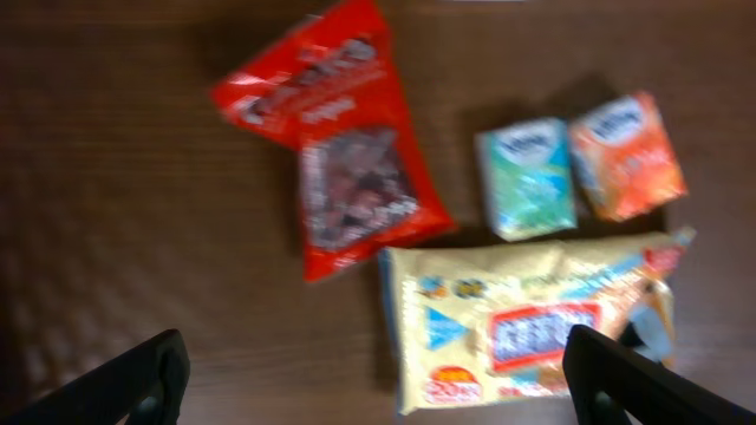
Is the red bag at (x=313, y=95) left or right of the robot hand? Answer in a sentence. In the photo, the red bag at (x=313, y=95) is found to the left of the gripper.
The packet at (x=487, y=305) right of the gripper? Yes
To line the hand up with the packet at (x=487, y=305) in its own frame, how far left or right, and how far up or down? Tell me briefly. It's 7.5 centimeters to the right and 10.0 centimeters down.
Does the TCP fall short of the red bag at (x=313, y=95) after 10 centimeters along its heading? Yes
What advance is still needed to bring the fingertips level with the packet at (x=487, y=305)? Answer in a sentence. The packet at (x=487, y=305) lies ahead of the gripper tips, along the gripper axis, by 13.8 centimeters.
